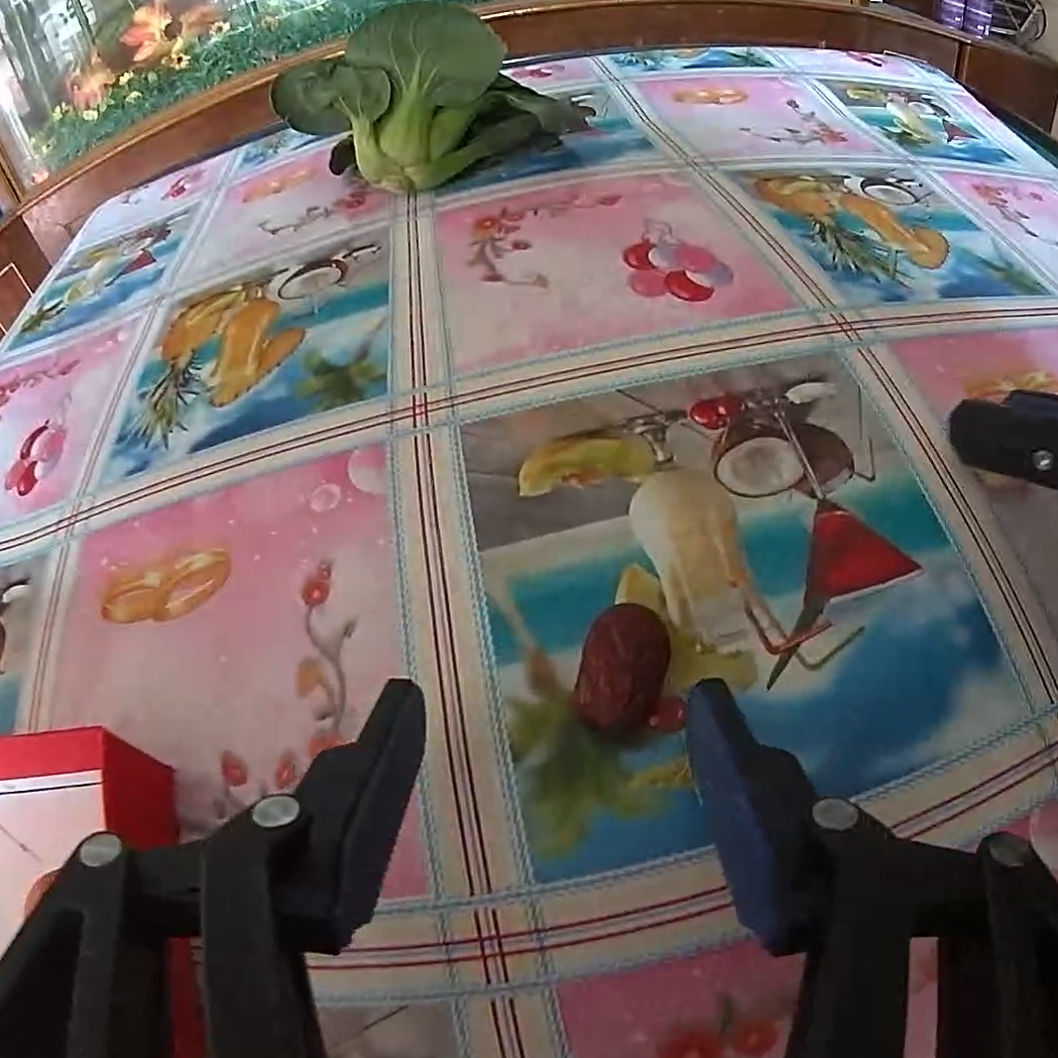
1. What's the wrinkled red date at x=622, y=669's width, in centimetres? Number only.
1.8
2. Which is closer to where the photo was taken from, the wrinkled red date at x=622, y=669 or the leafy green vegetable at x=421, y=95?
wrinkled red date
